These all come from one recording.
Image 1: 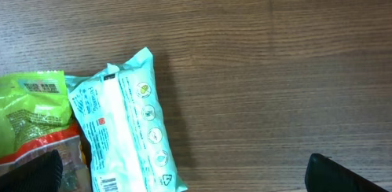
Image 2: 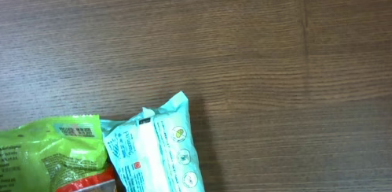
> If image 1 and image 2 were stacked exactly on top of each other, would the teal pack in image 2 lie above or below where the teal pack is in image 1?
Below.
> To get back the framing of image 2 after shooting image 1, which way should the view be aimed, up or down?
Up.
